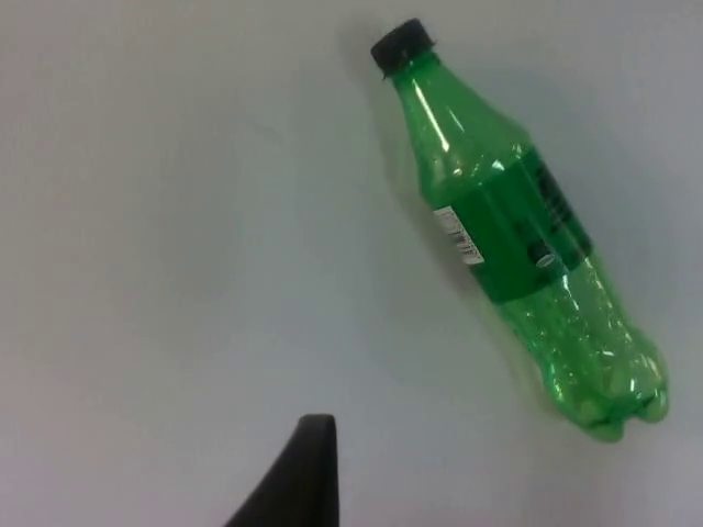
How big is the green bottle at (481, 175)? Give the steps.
Real span ≈ 22.6 cm
Endpoints: (393, 29), (627, 418)
Apparent span = √((627 - 393)² + (418 - 29)²) = 454 px
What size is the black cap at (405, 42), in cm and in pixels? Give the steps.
Real span ≈ 2.7 cm
Endpoints: (377, 62), (424, 30)
Apparent span = √((424 - 377)² + (62 - 30)²) = 57 px
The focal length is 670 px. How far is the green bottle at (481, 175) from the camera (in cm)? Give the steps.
Distance = focal length · real span / apparent span = 670 · 22.6 / 454 = 33.4 cm
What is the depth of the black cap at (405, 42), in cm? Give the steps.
Distance = focal length · real span / apparent span = 670 · 2.7 / 57 = 31.7 cm
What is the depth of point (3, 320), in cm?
29.4
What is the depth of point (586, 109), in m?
0.41
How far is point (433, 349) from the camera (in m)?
0.36
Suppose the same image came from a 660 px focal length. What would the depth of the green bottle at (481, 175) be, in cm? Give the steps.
Distance = focal length · real span / apparent span = 660 · 22.6 / 454 = 32.9 cm
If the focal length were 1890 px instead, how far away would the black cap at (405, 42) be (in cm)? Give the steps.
Distance = focal length · real span / apparent span = 1890 · 2.7 / 57 = 89.5 cm
